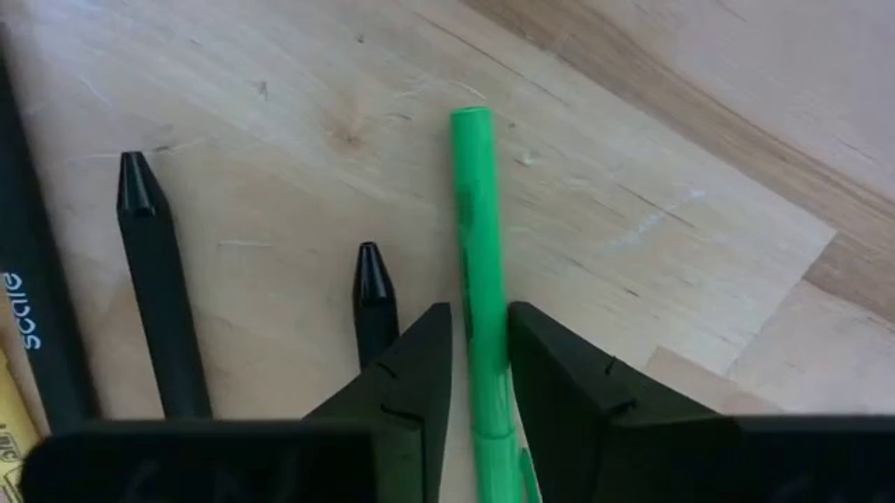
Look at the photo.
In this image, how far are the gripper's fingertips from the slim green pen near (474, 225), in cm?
Around 2.7 cm to the slim green pen near (474, 225).

